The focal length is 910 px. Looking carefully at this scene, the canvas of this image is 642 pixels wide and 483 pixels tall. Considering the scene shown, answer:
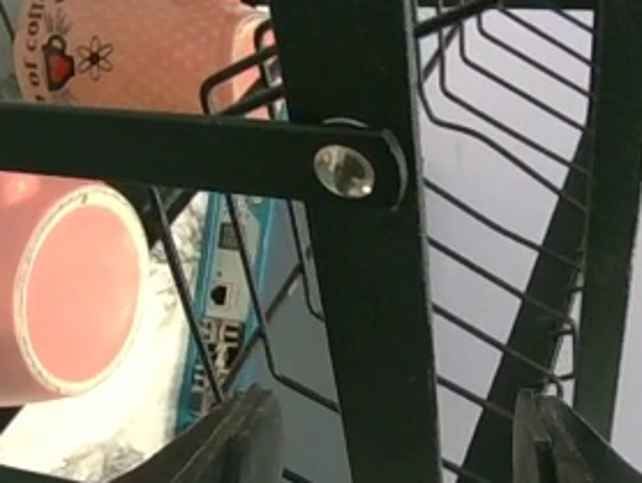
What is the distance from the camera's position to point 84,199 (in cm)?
25.2

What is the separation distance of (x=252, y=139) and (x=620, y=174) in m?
0.049

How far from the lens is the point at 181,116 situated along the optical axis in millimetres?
127

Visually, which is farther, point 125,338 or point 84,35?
point 84,35

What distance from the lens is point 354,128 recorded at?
11.7cm

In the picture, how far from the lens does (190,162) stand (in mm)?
130

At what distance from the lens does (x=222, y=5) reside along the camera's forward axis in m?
0.368

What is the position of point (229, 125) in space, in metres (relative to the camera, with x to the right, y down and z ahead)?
(-0.012, -0.015, 0.124)

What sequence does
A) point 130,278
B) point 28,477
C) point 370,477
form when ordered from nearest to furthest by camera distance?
point 370,477
point 28,477
point 130,278

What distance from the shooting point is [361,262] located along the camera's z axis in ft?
0.426

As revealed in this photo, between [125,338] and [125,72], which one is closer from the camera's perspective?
[125,338]

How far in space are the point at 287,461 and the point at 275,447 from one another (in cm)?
48.7

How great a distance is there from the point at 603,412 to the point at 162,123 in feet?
0.260

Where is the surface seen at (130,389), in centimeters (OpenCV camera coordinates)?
(-10.5, 8.3, 51.5)

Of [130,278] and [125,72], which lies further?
[125,72]

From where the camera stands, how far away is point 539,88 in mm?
825

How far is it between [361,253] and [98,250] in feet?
0.484

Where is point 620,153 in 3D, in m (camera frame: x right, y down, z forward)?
(0.039, -0.011, 0.114)

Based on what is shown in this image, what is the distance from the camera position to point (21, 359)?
23.7cm

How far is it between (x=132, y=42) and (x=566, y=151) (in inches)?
20.92

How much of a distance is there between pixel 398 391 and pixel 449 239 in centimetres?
69.1

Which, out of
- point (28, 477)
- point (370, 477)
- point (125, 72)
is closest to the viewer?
point (370, 477)

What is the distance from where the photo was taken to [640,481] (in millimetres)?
96
